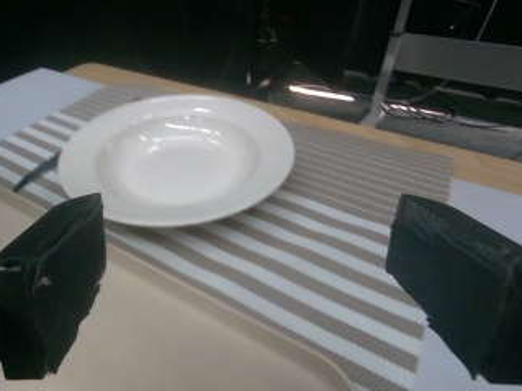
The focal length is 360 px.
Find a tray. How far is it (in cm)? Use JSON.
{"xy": [164, 339], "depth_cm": 22.1}
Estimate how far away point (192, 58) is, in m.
1.532
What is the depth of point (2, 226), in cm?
30.0
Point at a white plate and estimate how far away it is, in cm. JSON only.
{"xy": [184, 157], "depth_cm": 36.4}
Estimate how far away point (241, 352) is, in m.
0.212
